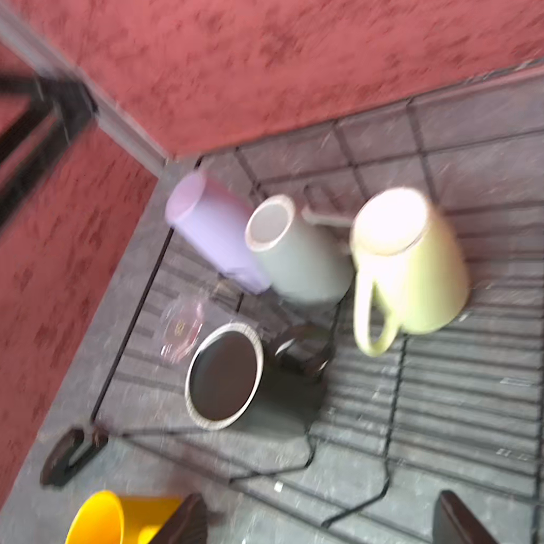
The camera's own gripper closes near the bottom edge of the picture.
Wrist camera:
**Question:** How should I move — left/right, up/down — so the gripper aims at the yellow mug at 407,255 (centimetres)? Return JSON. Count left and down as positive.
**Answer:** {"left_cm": -6.2, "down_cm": -1.1}

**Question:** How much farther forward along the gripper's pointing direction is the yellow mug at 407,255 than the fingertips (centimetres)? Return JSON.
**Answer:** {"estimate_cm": 17.3}

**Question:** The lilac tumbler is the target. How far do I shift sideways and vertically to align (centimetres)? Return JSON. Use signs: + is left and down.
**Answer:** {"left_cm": 11.2, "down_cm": -1.0}

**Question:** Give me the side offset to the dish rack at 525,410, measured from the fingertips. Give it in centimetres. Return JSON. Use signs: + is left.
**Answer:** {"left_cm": -16.6}

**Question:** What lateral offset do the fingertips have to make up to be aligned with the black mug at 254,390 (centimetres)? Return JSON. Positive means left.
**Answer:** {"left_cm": 4.6}

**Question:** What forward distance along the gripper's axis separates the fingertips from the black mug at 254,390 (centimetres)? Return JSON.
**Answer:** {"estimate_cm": 15.2}

